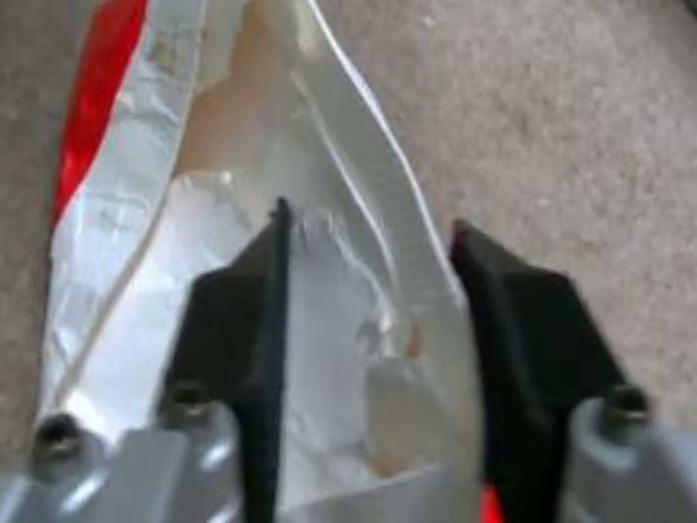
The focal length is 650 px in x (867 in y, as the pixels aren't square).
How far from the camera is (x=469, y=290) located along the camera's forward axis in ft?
0.37

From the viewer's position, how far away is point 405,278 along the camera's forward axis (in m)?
0.12

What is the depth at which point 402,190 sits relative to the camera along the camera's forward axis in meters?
0.12

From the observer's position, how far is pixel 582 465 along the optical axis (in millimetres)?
79

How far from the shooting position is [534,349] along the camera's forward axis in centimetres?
9.3

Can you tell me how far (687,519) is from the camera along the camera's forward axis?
67 mm

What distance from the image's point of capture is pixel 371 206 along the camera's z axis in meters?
0.12

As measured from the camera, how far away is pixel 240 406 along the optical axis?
0.08 metres

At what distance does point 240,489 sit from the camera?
84 mm
